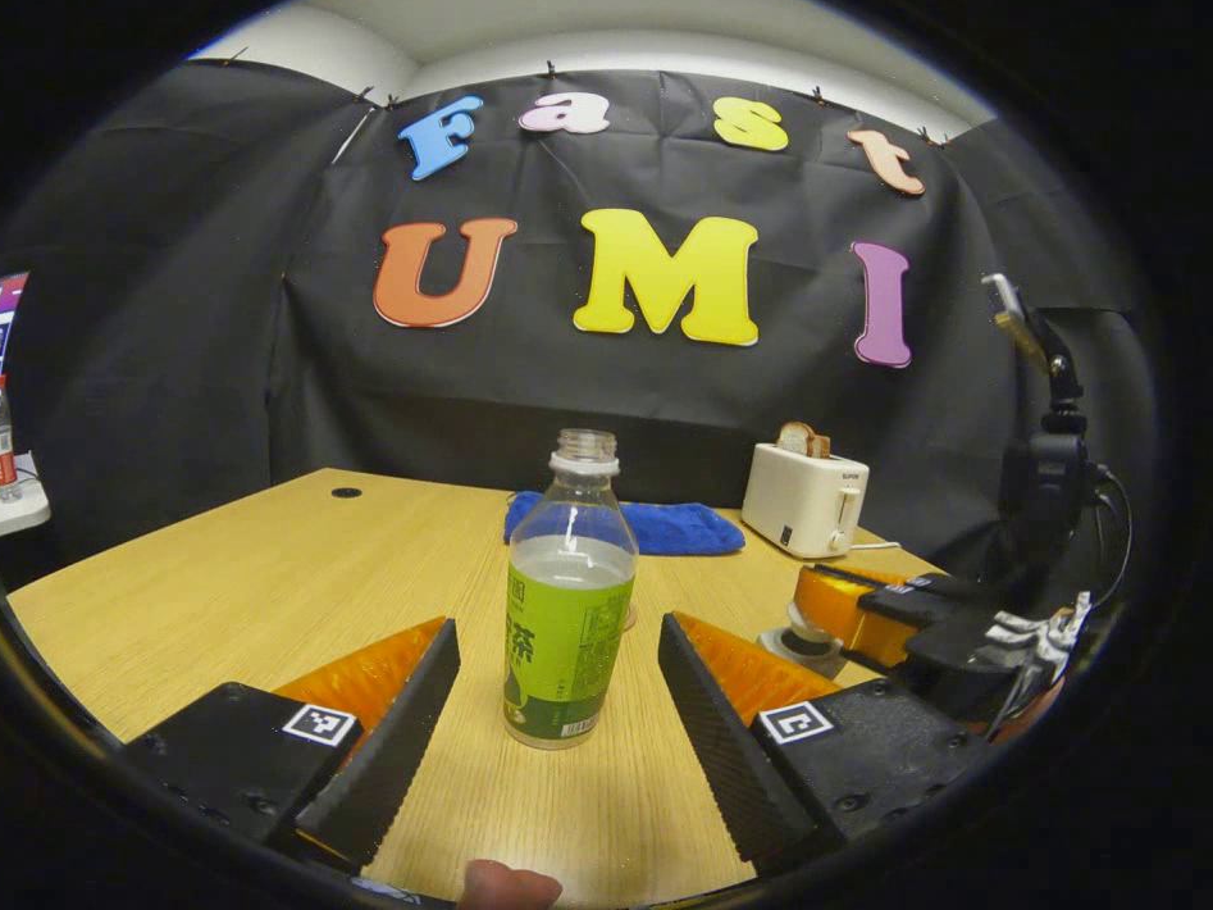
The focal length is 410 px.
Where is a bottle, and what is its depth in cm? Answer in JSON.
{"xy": [571, 572], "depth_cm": 15.2}
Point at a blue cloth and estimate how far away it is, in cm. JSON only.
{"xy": [679, 529], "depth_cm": 53.9}
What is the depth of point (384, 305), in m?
0.72
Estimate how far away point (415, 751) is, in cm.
8.2
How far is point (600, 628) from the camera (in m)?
0.16
